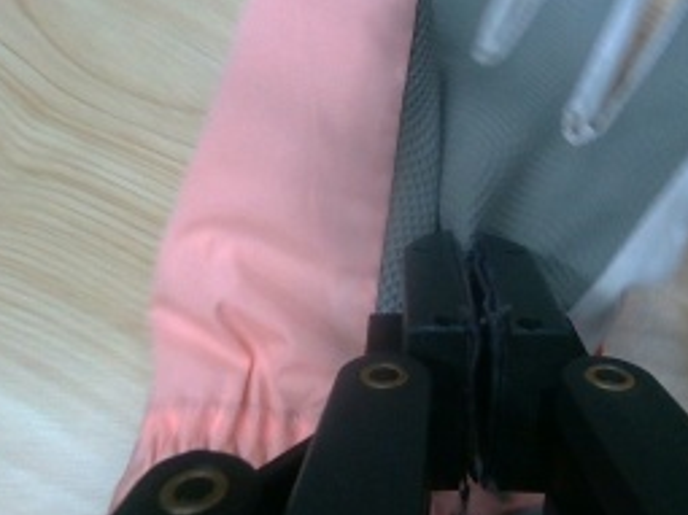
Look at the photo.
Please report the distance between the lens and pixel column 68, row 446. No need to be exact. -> ~0.14 metres
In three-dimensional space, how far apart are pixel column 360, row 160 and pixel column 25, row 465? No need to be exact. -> ~0.10 metres
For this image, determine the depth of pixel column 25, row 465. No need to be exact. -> ~0.14 metres
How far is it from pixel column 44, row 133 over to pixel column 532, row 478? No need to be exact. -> ~0.16 metres
